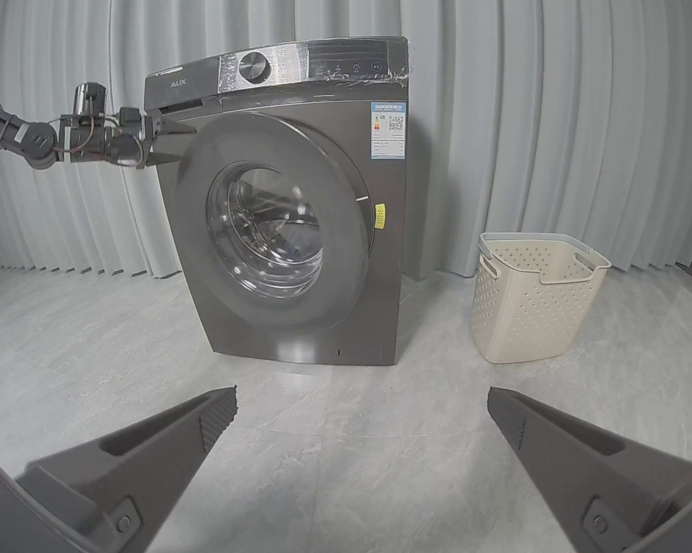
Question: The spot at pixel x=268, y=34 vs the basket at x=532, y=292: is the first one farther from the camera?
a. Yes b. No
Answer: a.

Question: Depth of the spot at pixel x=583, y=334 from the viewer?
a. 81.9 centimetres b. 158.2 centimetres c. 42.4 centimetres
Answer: a.

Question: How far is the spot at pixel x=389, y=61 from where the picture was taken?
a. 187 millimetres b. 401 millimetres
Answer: b.

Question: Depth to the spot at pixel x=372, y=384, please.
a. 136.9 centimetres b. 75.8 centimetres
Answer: b.

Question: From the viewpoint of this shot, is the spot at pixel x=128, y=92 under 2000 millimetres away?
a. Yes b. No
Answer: a.

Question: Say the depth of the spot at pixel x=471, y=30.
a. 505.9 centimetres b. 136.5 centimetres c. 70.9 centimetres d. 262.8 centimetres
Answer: c.

